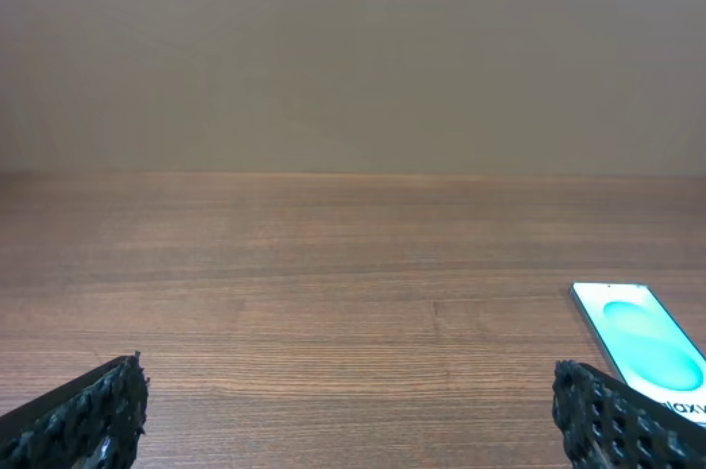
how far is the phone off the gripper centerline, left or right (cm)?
right by 22
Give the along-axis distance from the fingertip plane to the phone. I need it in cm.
17
